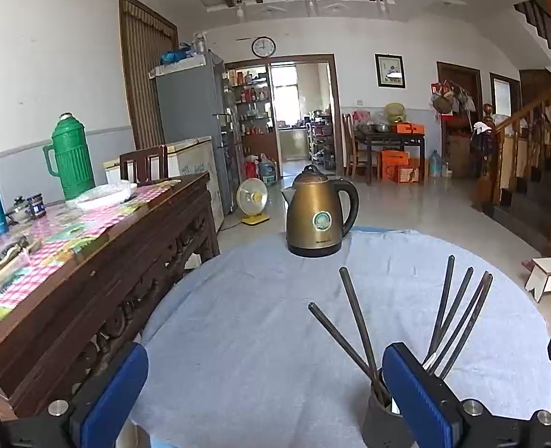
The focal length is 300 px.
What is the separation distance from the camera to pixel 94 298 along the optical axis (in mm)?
403

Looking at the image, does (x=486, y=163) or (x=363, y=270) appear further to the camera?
(x=486, y=163)

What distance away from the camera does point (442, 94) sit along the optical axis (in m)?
4.010

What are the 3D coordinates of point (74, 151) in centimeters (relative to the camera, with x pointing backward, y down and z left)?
(-79.4, -26.1, 64.9)

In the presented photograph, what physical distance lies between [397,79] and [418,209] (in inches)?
98.73

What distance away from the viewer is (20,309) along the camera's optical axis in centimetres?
26.6

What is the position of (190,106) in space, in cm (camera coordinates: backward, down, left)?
(-274.2, -119.6, 82.7)

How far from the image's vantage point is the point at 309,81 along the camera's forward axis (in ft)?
14.301

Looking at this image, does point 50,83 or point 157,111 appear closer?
point 50,83

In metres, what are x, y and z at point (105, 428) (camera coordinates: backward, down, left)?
(-0.063, 0.061, 0.052)

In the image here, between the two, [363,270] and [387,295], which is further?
[363,270]

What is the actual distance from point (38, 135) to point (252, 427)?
169.1 cm

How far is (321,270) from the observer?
0.697 meters

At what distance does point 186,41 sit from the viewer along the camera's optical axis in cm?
346.8

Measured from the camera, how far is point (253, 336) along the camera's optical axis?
0.493 m

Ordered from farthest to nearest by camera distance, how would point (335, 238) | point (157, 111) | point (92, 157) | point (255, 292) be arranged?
point (157, 111) > point (92, 157) > point (335, 238) > point (255, 292)

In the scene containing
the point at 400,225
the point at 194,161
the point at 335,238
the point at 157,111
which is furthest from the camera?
the point at 157,111

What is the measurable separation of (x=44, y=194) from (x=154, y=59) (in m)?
2.176

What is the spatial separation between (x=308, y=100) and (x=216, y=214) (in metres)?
2.878

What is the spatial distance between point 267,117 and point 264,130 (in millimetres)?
219

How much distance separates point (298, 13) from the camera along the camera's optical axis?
11.813 feet

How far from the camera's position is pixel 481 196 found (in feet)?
9.029

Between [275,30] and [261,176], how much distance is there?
2350 millimetres
